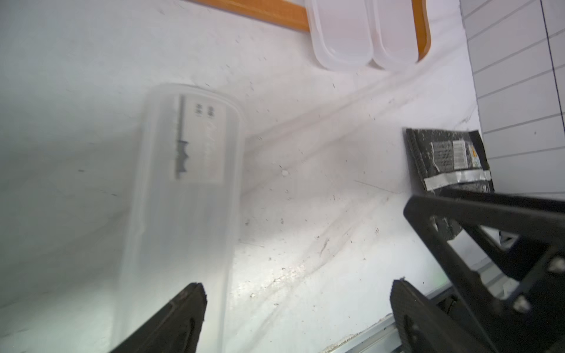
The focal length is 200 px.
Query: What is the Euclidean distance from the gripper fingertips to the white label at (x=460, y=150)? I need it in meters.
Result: 0.384
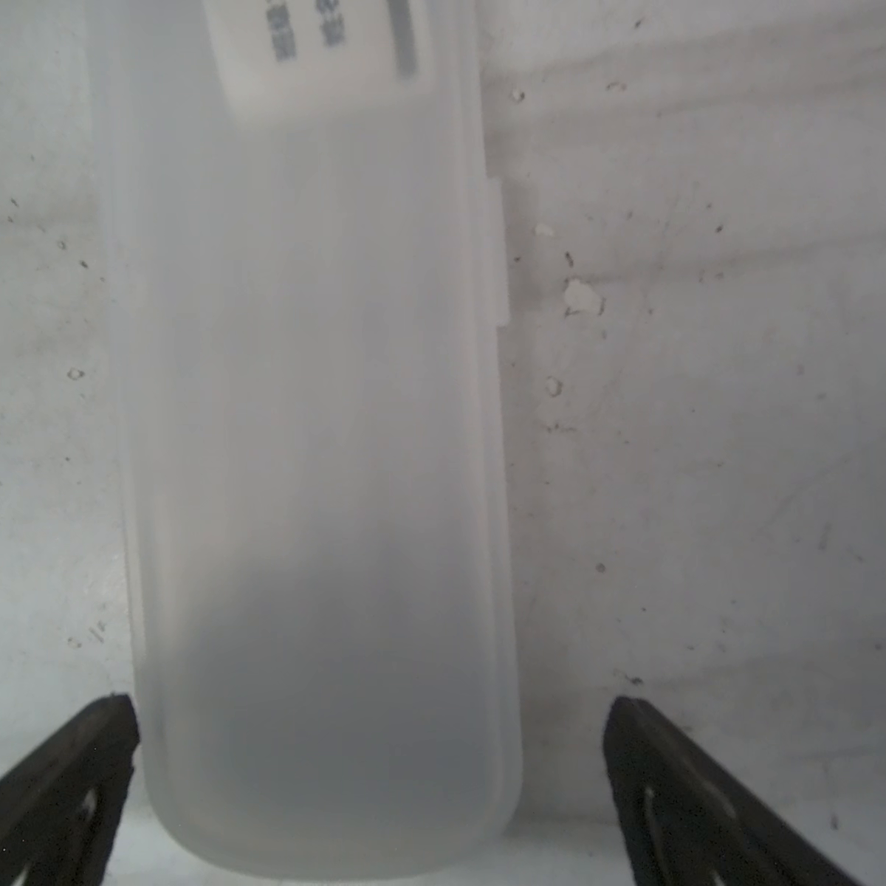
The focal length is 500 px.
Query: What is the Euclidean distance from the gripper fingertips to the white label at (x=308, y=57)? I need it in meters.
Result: 0.132
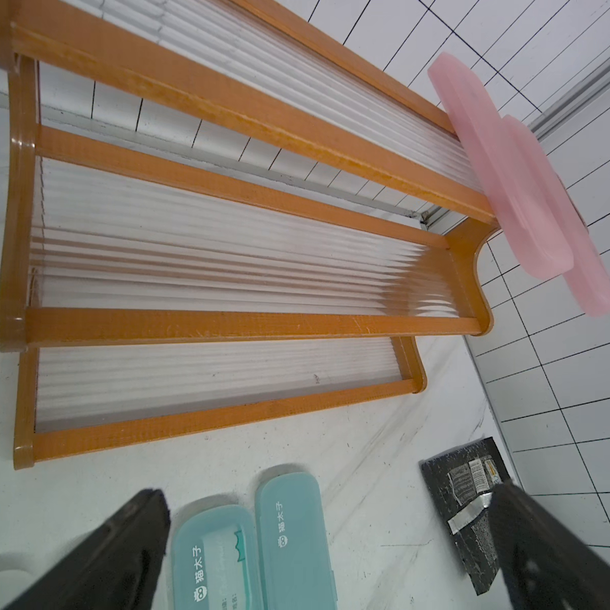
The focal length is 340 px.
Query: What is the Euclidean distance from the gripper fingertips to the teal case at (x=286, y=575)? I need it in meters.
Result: 0.325
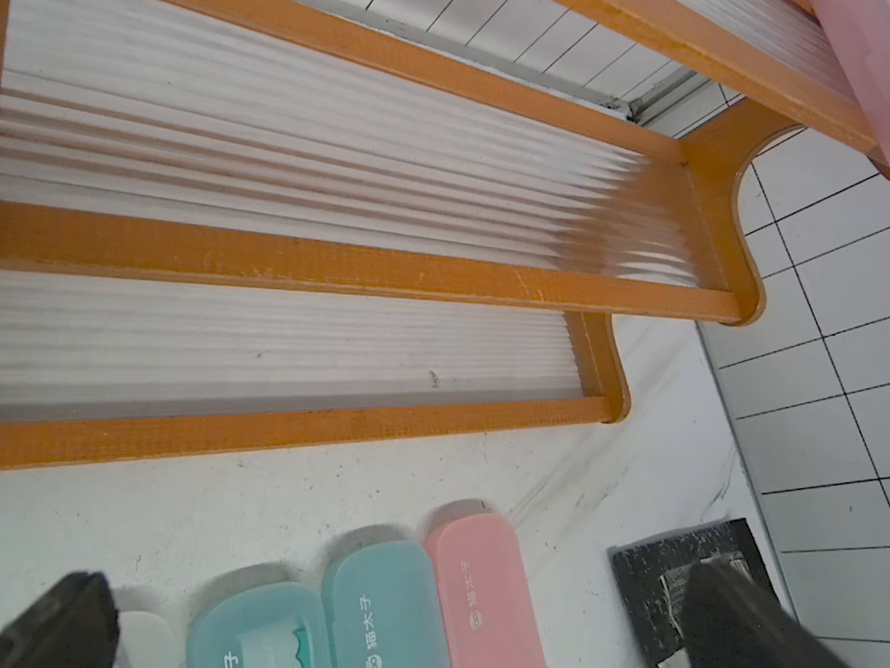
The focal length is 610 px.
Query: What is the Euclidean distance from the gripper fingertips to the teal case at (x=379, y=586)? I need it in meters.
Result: 0.311
